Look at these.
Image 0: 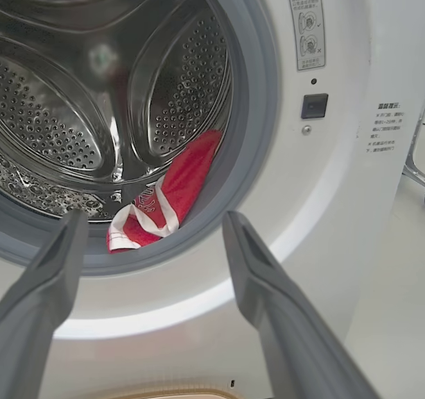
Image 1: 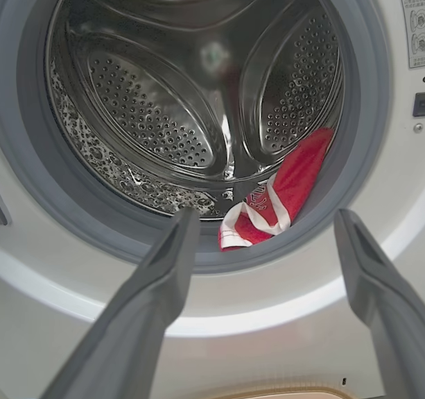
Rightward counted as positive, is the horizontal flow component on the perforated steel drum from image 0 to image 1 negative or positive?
positive

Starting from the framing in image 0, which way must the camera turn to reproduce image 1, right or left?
left

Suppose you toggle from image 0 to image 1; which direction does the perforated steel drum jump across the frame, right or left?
right

